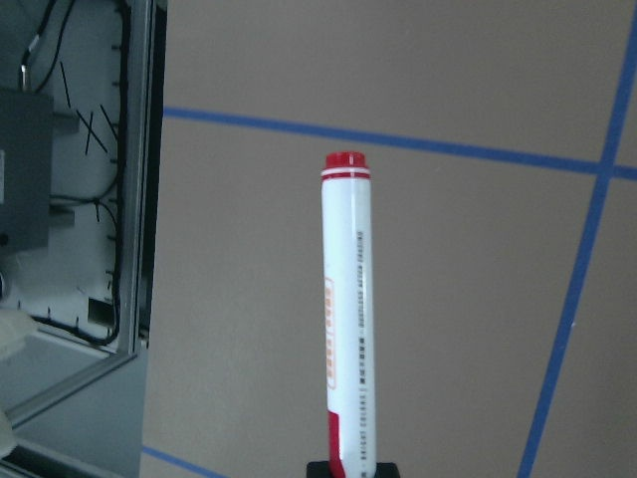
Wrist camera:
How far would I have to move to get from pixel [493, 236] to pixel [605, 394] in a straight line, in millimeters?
approx 159mm
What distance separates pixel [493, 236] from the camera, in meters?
Maybe 0.382m.
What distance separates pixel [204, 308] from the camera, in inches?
It's roughly 18.9in from the lens.
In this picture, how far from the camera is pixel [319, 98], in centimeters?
40.4cm, roughly.
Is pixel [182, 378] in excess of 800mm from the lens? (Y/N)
N
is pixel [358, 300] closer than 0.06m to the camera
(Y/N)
N
